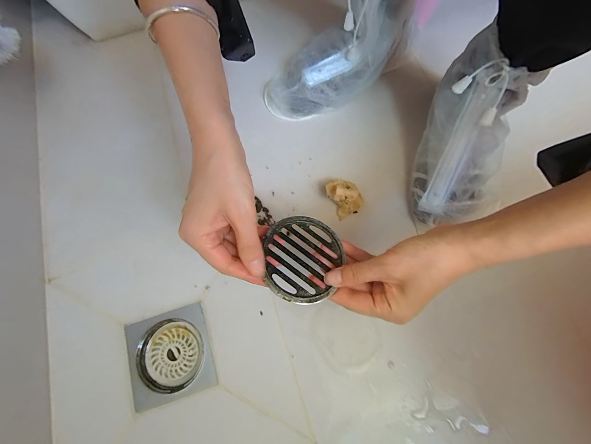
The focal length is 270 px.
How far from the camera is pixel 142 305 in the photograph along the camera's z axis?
341mm

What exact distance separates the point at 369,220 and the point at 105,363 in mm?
374

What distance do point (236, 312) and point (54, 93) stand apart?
0.464 meters

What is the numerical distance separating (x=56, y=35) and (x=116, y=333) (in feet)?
1.726

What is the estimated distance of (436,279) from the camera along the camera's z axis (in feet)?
0.648

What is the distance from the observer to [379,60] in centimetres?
34.8

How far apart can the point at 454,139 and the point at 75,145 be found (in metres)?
0.539

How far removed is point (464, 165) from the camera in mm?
326

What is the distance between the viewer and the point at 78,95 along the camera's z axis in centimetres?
44.2

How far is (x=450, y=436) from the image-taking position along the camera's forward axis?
293 mm

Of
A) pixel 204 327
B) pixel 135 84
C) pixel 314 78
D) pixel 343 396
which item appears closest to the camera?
pixel 343 396

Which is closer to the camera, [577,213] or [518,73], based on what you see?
[577,213]

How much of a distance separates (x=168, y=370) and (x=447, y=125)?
0.453 meters

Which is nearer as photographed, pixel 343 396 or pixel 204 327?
pixel 343 396

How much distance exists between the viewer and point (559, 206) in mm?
175

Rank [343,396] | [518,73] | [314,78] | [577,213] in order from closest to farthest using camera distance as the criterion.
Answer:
[577,213], [518,73], [343,396], [314,78]

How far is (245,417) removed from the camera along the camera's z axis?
0.301m

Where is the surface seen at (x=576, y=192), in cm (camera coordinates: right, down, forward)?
(18.5, -1.9, 17.6)

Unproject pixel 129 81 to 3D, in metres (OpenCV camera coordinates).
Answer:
(-0.281, -0.238, 0.451)

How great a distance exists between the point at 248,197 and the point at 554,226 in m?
0.202

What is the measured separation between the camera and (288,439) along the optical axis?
0.291 m

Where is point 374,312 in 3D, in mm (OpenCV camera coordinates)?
(64, 74, 218)

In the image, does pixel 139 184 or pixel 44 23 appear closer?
pixel 139 184
